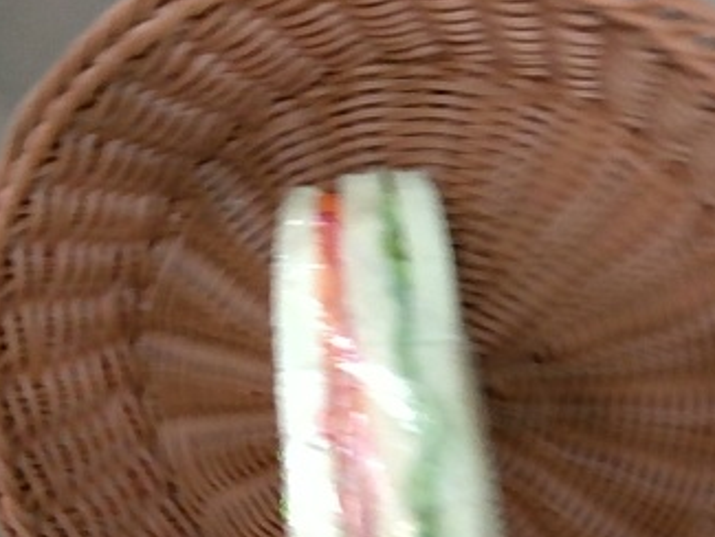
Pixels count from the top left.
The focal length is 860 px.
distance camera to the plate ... not in this picture
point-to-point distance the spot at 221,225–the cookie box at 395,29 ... not found
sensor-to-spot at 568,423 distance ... 11.4 inches
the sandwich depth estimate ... 8.4 inches
